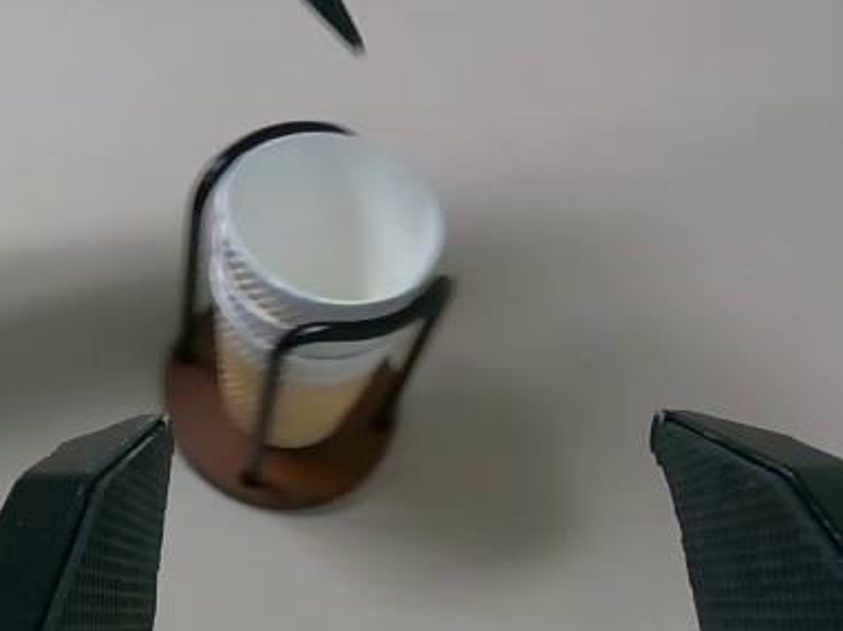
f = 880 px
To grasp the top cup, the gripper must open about 2.9 in.
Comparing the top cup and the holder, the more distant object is the holder.
